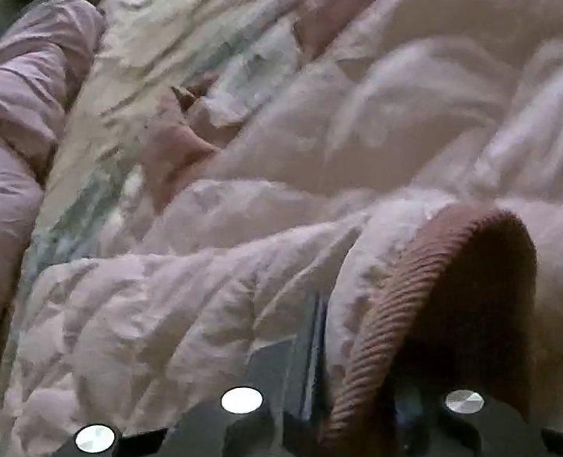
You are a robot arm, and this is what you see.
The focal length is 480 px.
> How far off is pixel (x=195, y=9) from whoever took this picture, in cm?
Around 62.5 centimeters.
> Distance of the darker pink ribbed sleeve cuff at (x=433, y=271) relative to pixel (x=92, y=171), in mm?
The distance is about 655 millimeters.
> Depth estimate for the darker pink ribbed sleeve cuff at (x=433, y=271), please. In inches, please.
I'd estimate 3.6 inches.
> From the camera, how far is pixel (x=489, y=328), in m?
The depth is 0.111 meters.
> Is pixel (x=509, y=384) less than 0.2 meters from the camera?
Yep.
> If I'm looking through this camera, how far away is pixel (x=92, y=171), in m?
Approximately 0.661 meters.
